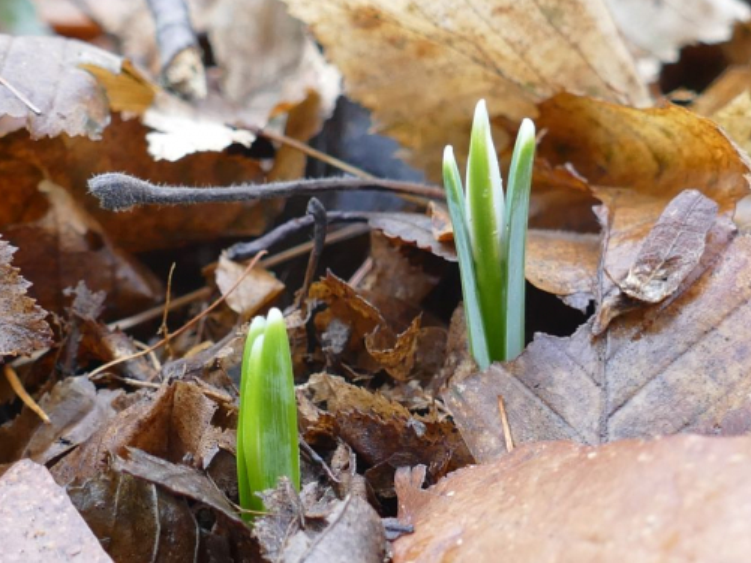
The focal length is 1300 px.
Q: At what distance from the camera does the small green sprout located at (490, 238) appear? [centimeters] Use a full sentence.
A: The camera's distance to the small green sprout located at (490, 238) comes out to 20.8 centimetres.
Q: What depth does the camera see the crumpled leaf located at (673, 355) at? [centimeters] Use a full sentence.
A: The image puts the crumpled leaf located at (673, 355) at a depth of 20.6 centimetres.
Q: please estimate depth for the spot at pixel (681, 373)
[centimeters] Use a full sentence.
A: The distance between the lens and the spot at pixel (681, 373) is 20.4 centimetres.
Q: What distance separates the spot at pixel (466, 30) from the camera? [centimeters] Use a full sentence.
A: The depth at the spot at pixel (466, 30) is 27.0 centimetres.
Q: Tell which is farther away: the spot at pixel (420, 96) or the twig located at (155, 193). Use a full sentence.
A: When the spot at pixel (420, 96) and the twig located at (155, 193) are compared by camera distance, the farther is the spot at pixel (420, 96).
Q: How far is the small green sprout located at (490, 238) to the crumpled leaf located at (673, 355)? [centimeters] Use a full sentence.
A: The 3D distance between the small green sprout located at (490, 238) and the crumpled leaf located at (673, 355) comes to 3.4 centimetres.
